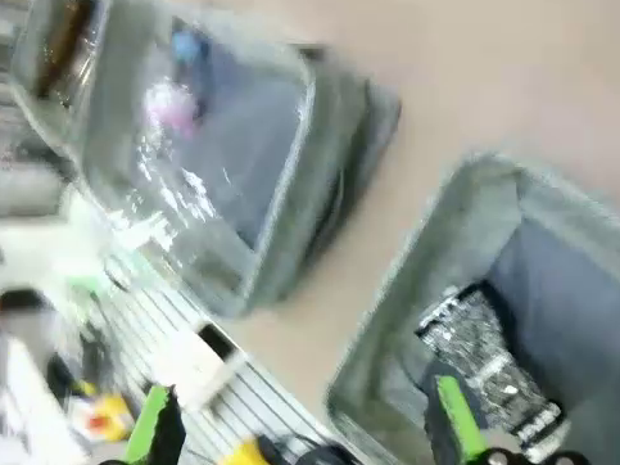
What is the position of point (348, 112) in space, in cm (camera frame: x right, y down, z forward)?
(2.7, -8.5, 31.8)

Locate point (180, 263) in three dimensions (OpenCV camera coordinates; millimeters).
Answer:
(-121, 29, 417)

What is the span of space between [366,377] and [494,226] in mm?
147

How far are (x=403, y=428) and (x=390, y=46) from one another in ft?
1.03

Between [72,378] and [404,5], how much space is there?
1.05 meters

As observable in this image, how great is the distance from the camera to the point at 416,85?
35.4 centimetres

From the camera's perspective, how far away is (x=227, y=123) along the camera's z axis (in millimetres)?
461

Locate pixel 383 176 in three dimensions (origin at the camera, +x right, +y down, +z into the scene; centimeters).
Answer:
(6.0, -4.6, 37.4)

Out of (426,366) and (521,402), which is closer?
(521,402)

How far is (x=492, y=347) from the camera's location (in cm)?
28.1

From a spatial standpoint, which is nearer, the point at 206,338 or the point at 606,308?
the point at 606,308

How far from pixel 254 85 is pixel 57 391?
0.91m

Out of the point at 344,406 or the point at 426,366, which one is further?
the point at 426,366

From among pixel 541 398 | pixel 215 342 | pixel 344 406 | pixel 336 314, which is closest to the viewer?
pixel 541 398

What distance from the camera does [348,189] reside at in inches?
15.19

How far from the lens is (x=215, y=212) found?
47.4 centimetres

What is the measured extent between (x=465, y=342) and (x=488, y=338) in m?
0.02

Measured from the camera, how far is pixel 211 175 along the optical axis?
477 mm

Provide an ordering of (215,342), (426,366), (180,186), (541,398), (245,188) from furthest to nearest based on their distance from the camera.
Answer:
(215,342), (180,186), (245,188), (426,366), (541,398)

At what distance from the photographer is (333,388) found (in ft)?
1.01

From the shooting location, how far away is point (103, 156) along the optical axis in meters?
0.50

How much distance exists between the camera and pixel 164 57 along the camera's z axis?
482 mm

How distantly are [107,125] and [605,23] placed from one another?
50.2 centimetres
